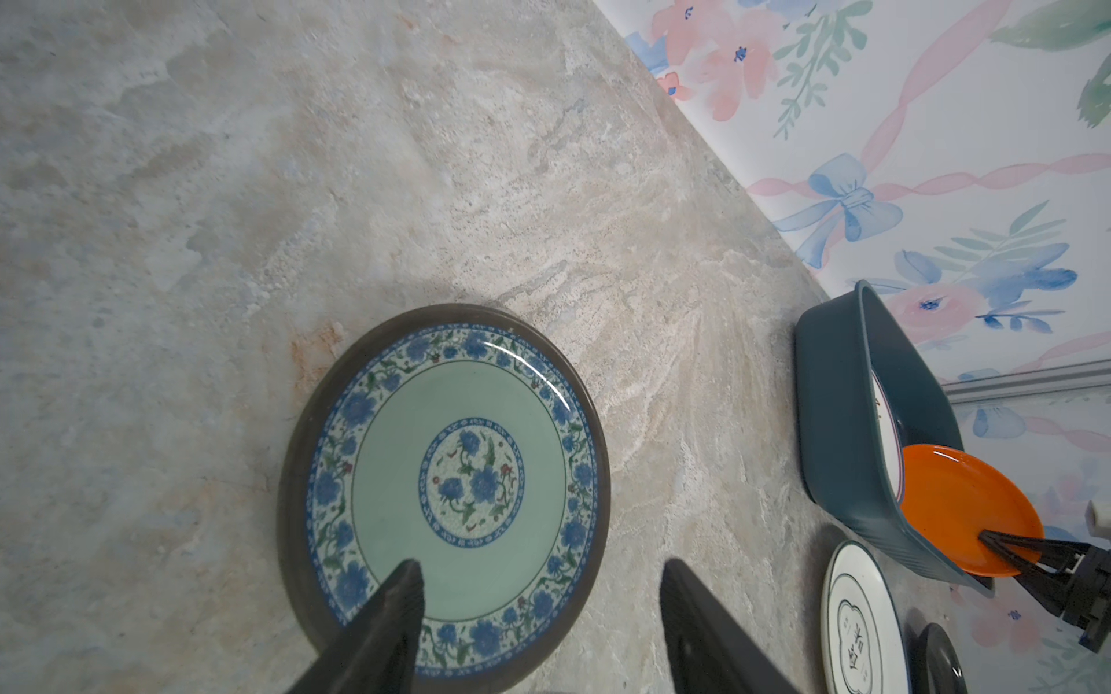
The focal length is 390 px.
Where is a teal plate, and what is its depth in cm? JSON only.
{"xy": [445, 461], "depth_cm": 17.6}
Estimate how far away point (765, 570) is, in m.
0.311
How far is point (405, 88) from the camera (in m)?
0.212
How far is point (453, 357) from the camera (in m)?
0.186
